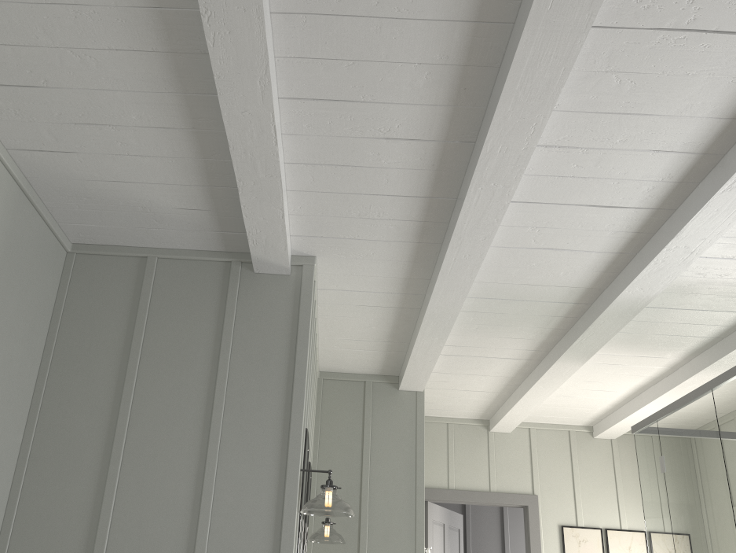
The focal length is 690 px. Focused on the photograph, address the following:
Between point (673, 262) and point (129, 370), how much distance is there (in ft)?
7.77

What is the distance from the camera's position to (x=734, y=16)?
1.94 metres

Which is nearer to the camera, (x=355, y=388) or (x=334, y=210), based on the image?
(x=334, y=210)

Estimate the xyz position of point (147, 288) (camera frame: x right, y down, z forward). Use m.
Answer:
(-1.02, 0.05, 3.15)

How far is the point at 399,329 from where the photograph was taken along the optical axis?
13.3 ft

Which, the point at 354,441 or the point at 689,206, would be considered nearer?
the point at 689,206

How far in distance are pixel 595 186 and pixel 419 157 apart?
0.69 metres

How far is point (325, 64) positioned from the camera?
6.98 ft

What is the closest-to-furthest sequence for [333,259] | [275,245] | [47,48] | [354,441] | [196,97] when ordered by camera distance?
[47,48], [196,97], [275,245], [333,259], [354,441]

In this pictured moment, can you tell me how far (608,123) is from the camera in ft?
7.70

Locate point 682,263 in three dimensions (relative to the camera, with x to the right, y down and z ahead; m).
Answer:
(1.32, -0.05, 3.02)

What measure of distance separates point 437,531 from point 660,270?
3.37m

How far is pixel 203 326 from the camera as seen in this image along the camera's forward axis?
3.10 m

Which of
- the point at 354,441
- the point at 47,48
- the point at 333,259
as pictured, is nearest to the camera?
the point at 47,48

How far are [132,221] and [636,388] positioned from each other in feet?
11.8

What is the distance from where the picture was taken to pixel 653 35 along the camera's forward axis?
6.58ft

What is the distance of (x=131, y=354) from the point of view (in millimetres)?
3009

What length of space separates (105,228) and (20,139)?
66 centimetres

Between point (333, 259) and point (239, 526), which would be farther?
point (333, 259)

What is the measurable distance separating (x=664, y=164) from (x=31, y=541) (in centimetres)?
280

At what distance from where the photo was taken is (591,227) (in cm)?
296

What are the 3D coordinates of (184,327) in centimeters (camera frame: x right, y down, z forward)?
(-83, 23, 309)

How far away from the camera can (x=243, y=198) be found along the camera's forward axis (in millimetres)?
2648
